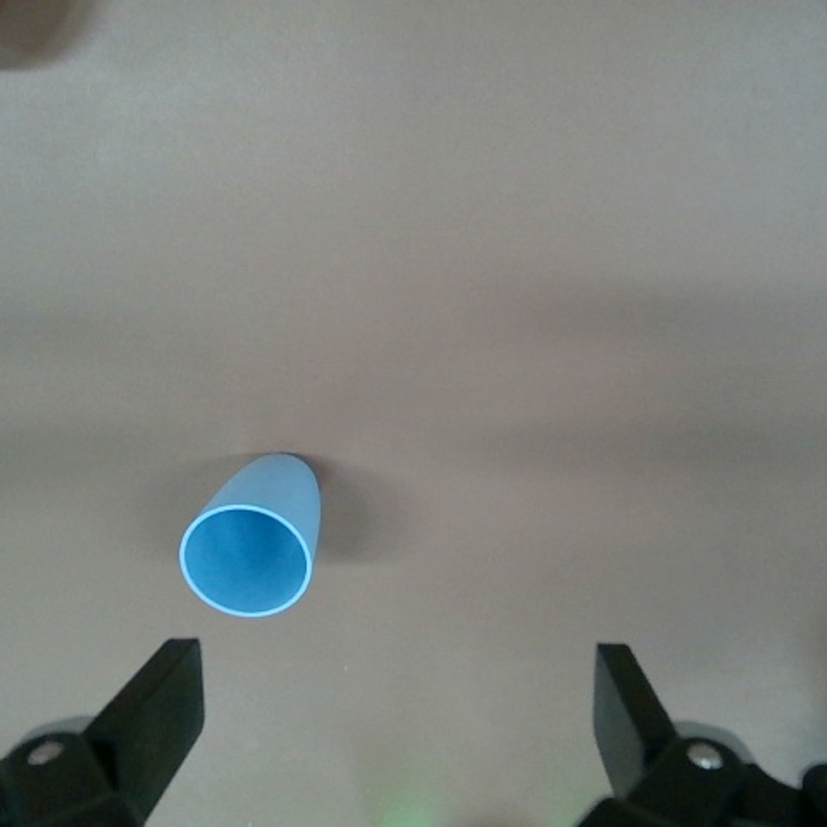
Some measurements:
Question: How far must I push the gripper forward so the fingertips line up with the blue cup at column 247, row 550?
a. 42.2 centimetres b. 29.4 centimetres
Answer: b

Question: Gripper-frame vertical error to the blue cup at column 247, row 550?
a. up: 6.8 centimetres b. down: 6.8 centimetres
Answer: b

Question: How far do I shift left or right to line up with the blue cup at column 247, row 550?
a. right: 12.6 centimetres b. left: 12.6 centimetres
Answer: b

